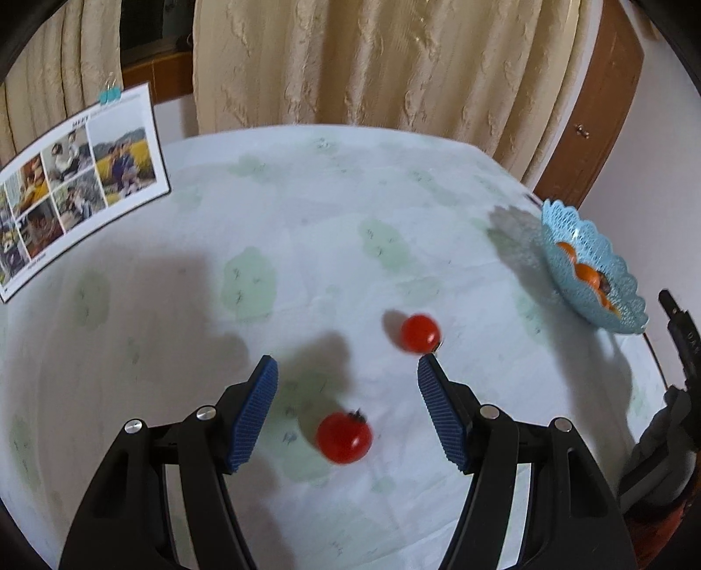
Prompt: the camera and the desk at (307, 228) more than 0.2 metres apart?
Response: yes

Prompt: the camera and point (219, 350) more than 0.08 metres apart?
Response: yes

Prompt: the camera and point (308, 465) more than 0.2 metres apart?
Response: no

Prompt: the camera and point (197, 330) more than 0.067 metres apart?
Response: yes

